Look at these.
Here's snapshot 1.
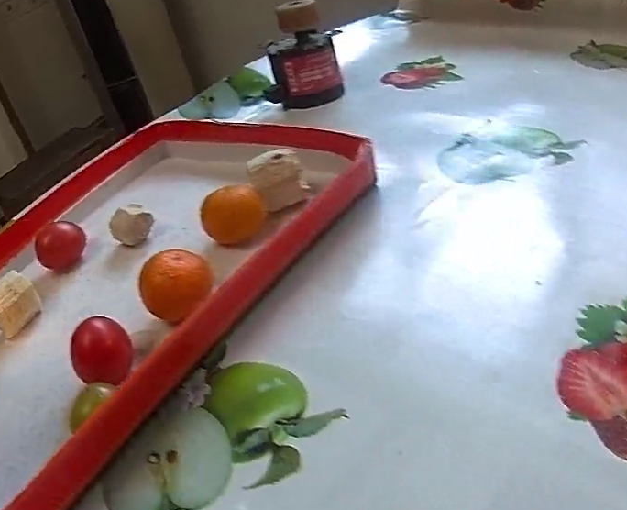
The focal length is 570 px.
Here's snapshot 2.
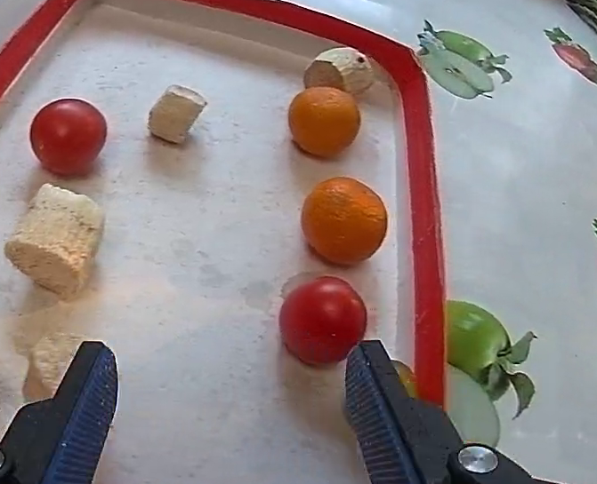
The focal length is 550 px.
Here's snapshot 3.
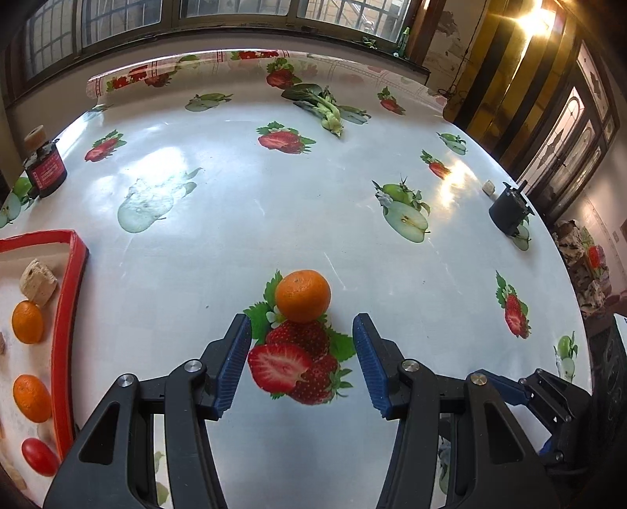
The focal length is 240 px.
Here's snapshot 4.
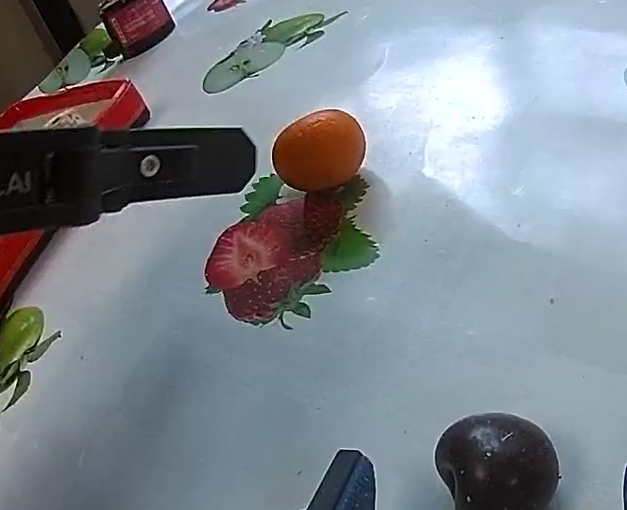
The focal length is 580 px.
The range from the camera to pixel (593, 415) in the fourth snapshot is 12.7 cm.
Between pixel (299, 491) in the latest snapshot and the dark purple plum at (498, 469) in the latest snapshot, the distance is 6.2 cm.
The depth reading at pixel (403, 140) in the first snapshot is 38.3 cm.
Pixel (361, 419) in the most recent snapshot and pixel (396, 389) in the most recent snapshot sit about 1.3 cm from each other.
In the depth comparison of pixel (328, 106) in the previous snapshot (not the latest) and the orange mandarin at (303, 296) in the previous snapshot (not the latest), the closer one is the orange mandarin at (303, 296) in the previous snapshot (not the latest).
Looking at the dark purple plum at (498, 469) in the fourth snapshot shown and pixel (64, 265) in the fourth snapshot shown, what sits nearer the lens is the dark purple plum at (498, 469) in the fourth snapshot shown.
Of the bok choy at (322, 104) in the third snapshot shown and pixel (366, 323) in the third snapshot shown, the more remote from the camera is the bok choy at (322, 104) in the third snapshot shown.
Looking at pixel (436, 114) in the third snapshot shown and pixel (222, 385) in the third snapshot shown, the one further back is pixel (436, 114) in the third snapshot shown.
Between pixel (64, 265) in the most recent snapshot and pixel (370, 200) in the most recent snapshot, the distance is 17.1 cm.
